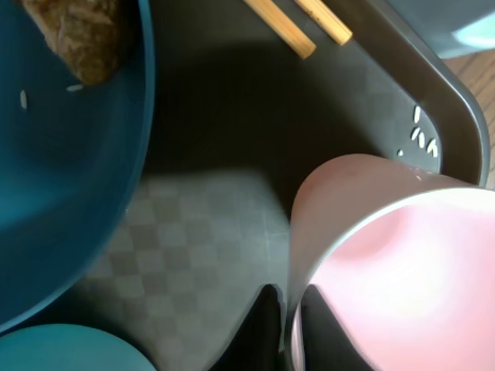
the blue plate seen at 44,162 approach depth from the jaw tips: 6 cm
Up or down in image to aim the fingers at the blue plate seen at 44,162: up
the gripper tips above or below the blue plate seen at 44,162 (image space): below
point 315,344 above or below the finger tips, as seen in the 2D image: below
